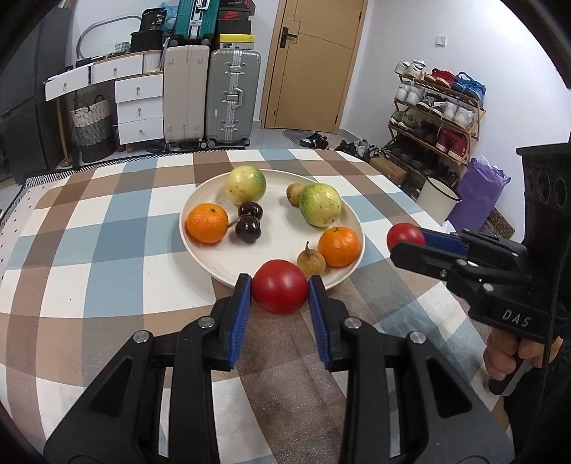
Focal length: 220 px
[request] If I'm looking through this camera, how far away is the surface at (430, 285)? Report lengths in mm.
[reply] 216 millimeters.
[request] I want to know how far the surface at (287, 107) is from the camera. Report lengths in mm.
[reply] 1927 millimeters.
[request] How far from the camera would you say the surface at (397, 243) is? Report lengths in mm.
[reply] 129 millimeters.
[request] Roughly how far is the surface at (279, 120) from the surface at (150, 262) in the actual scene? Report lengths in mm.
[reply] 2108 millimeters.
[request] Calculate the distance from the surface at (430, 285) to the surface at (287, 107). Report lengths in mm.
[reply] 2099 millimeters.
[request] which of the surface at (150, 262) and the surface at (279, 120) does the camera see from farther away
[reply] The surface at (279, 120).
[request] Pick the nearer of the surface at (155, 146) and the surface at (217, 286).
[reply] The surface at (217, 286).
